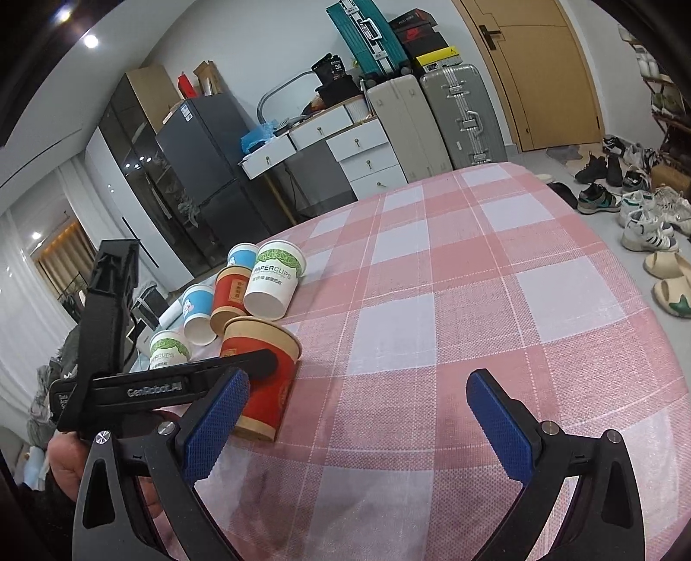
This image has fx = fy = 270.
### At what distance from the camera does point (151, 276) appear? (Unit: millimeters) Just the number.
2502

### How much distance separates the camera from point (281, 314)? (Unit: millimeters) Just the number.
308

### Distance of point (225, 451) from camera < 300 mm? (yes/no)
yes

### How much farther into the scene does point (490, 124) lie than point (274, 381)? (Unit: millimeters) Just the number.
939

